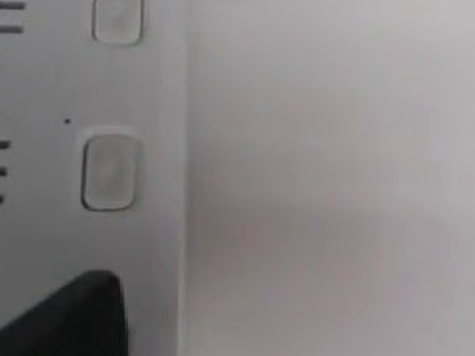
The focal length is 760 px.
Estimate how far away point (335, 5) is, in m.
0.223
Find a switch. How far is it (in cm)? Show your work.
Position in the image: (111, 156)
Edges: (111, 134), (111, 210)
Span in the image = 210 − 134 = 76 px
Actual span ≈ 1.8 cm
Distance = focal length × actual span ÷ span in the image = 760 × 1.8 ÷ 76 = 18.0 cm
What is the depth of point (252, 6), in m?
0.218
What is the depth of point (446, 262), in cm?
20.0
